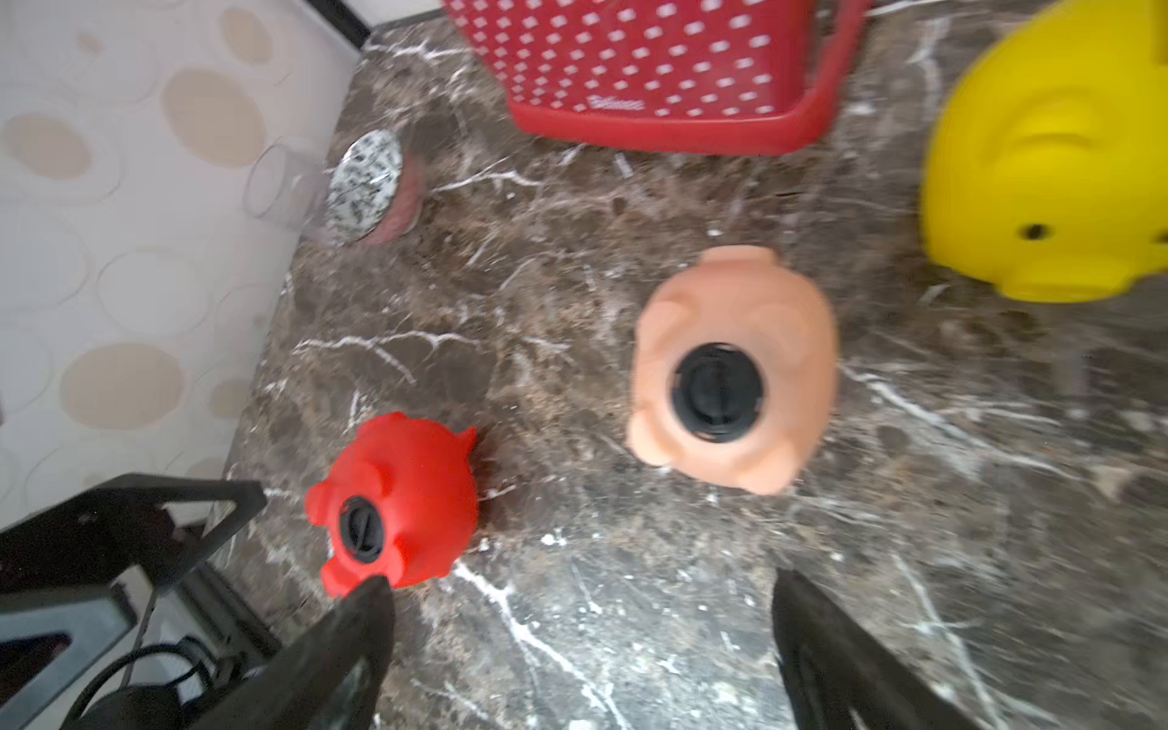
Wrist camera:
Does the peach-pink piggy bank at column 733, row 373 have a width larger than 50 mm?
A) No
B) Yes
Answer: B
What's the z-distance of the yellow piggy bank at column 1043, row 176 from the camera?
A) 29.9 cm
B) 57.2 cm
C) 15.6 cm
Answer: C
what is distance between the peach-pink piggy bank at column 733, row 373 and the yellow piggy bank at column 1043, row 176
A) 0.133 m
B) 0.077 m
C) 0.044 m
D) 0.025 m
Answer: A
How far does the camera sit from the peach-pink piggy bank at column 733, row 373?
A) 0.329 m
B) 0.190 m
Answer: B
